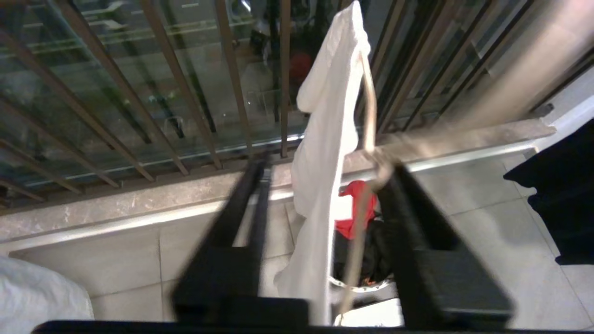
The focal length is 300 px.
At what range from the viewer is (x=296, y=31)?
73.4 centimetres

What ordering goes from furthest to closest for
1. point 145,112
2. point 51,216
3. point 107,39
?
point 51,216 > point 145,112 > point 107,39

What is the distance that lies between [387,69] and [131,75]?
0.717 meters

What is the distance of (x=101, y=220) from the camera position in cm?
118.4

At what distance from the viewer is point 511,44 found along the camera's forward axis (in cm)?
93.9

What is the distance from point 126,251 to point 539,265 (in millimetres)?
1943

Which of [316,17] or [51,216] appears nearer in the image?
[316,17]

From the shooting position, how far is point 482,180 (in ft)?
5.139

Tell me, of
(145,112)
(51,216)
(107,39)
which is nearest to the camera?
(107,39)

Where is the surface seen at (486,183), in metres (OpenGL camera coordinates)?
(1.002, -0.065, -1.563)

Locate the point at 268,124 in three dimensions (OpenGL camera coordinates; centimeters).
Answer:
(-9.4, 16.4, -108.1)

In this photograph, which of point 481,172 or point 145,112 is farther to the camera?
point 481,172

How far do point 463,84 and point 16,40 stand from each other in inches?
48.97

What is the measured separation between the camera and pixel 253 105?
963 millimetres

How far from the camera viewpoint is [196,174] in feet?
3.977

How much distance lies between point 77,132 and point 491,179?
5.937 ft

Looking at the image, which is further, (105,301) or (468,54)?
(105,301)

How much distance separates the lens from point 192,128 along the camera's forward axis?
0.984m

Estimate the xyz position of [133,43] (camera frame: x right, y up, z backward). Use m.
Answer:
(-0.353, 0.278, -0.662)

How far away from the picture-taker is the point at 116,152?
101.1 cm

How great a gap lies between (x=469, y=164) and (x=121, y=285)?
1.785 m

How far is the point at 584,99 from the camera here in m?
1.254

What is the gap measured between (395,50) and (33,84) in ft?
3.038
